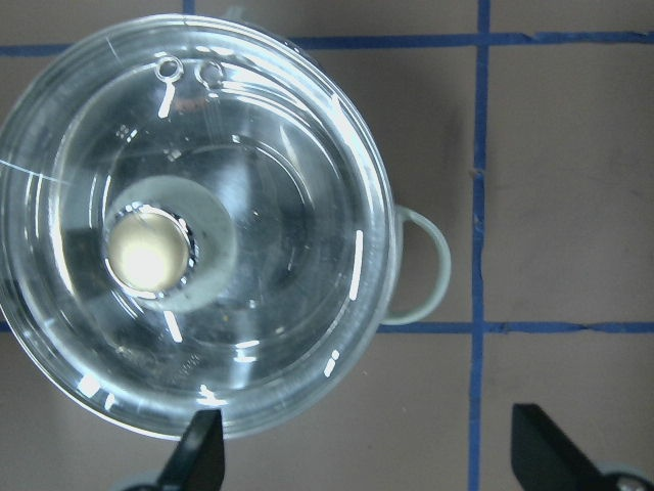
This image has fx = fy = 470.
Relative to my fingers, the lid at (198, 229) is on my left.
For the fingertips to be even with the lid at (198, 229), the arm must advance 78 mm.
